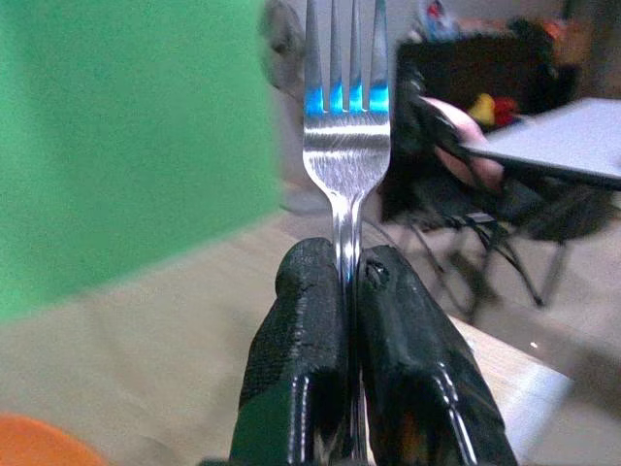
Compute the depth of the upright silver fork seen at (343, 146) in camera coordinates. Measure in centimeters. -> roughly 11.2 centimeters
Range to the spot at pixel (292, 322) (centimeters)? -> roughly 6.6 centimeters
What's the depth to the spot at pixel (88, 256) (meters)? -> roughly 0.375 meters
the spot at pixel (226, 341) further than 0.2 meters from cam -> yes
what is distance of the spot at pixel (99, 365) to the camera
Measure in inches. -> roughly 12.4 inches
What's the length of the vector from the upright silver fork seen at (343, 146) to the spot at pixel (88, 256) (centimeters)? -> roughly 34.9 centimeters
